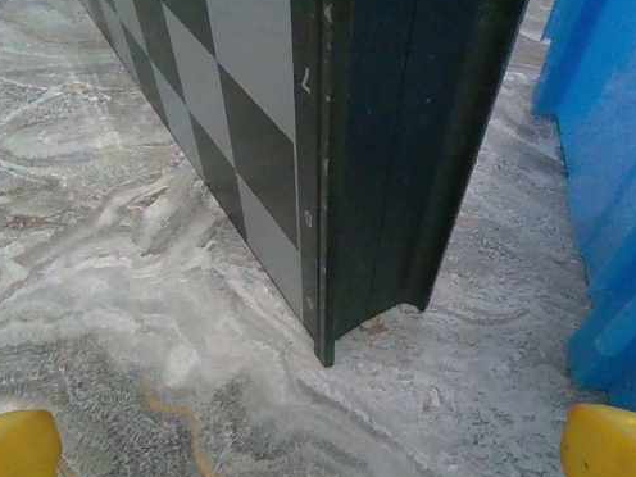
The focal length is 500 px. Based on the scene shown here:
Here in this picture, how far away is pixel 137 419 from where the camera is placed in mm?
153

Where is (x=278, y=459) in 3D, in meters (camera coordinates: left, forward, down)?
(0.012, 0.146, 0.065)

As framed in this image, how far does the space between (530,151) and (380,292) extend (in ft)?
0.382

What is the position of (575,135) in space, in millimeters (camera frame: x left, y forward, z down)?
(-105, 208, -42)

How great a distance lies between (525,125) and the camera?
242 millimetres

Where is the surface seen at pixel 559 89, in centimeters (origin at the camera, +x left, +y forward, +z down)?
(-10.6, 22.5, -6.6)

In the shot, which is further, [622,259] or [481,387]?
[481,387]

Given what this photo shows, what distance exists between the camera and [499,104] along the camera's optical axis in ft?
0.827

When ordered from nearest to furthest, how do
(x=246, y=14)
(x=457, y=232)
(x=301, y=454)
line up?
(x=246, y=14) → (x=301, y=454) → (x=457, y=232)

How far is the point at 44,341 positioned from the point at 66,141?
0.109m

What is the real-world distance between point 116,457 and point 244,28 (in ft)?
0.411

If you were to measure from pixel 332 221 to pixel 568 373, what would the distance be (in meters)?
0.104

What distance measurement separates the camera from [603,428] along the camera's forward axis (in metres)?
0.082

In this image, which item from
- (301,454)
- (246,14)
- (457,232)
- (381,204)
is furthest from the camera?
(457,232)

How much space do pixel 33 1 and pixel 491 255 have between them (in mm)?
327

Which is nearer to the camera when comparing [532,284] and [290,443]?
[290,443]

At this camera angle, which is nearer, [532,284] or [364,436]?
[364,436]

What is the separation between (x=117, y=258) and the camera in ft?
0.632

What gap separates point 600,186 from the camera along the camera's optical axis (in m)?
0.176

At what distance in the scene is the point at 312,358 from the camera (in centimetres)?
16.7

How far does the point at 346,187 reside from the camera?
11.0 centimetres

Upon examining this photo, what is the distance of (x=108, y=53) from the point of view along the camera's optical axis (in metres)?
0.284
